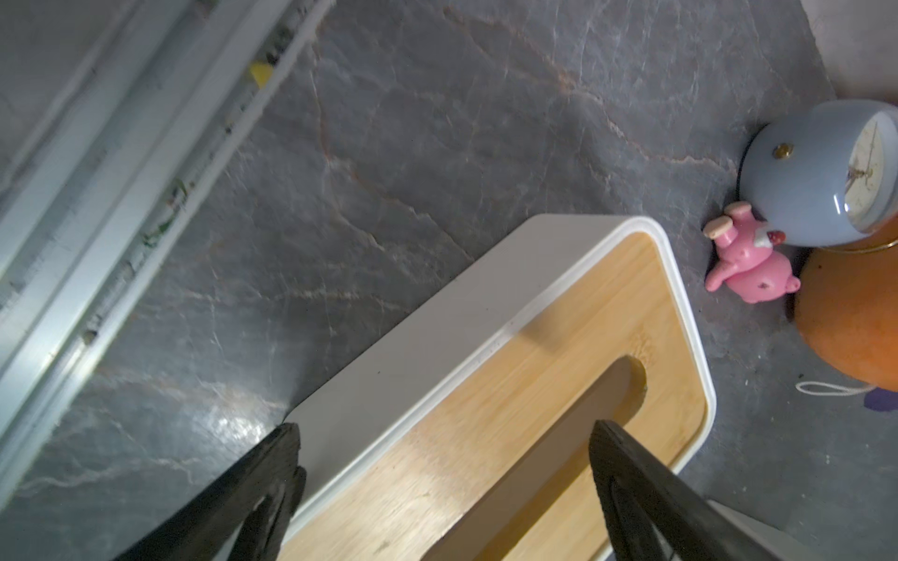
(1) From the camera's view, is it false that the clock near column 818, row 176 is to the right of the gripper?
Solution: No
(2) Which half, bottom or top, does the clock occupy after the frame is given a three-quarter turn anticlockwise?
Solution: Bottom
